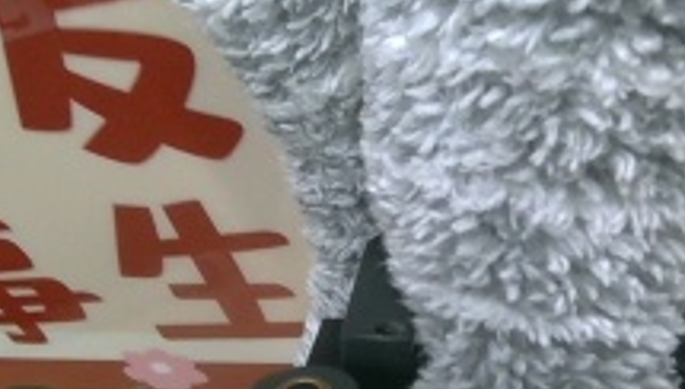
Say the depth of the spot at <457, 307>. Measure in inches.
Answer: The camera is 2.8 inches from the spot at <457, 307>.
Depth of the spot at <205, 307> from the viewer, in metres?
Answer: 0.162 metres.
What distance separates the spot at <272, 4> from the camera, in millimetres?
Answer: 83 millimetres from the camera.
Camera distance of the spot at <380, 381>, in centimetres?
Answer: It's 7.5 centimetres away.
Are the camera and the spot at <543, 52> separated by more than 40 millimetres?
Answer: yep
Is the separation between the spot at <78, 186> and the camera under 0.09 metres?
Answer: nope
